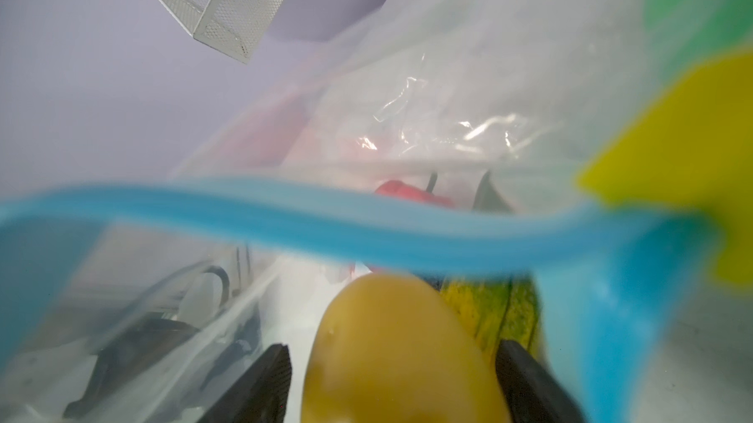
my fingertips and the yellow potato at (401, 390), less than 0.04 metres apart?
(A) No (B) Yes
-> (B)
